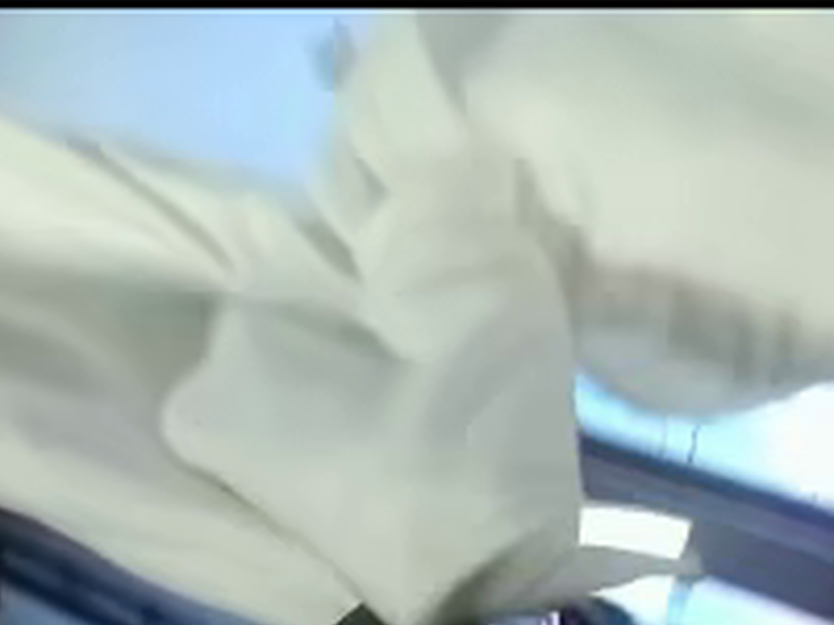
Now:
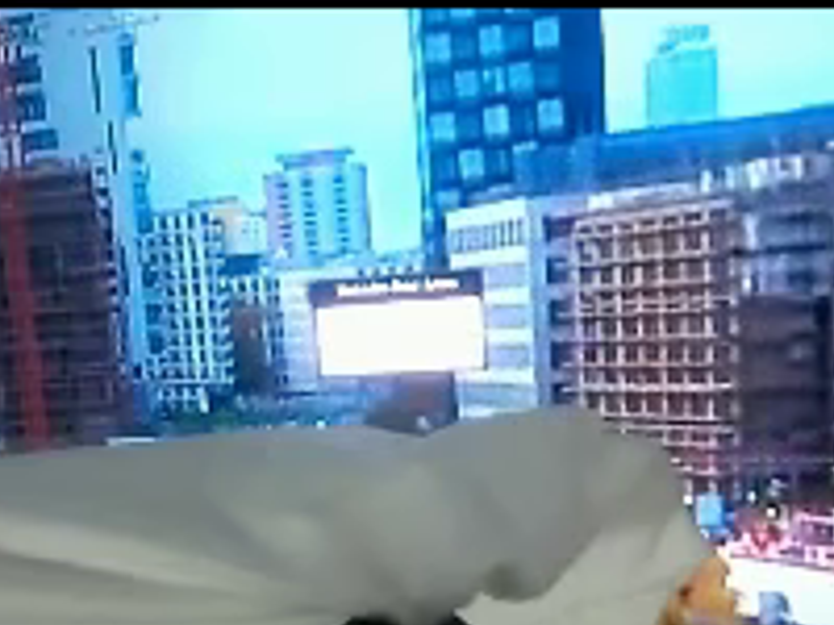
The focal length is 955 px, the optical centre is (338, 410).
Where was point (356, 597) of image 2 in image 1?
moved
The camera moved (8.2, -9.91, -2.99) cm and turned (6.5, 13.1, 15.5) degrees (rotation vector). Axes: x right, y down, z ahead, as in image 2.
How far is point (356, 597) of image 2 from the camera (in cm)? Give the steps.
Match in image 1: it moved, so can't triangulate
Depth by eye: about 15.0 cm
